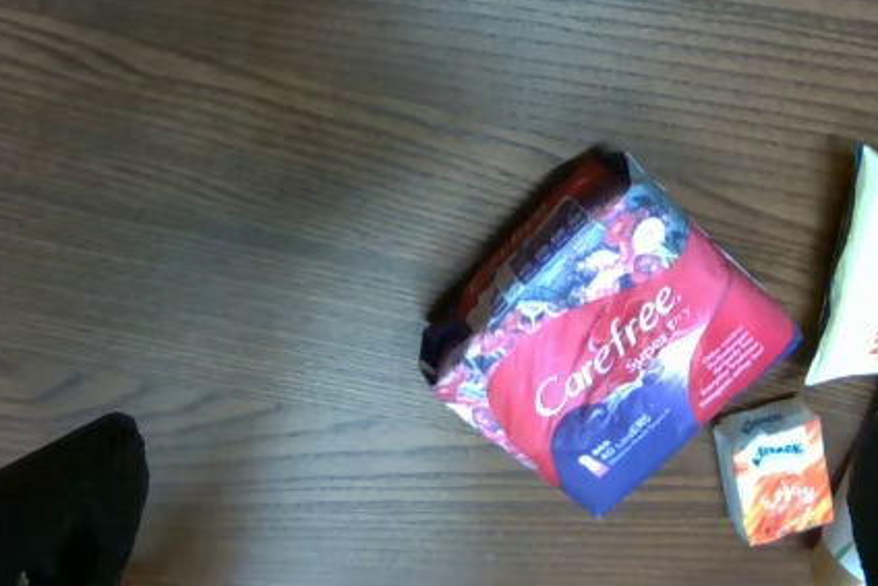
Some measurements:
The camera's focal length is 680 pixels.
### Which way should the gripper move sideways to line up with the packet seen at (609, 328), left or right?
right

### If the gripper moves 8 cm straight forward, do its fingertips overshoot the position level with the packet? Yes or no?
no

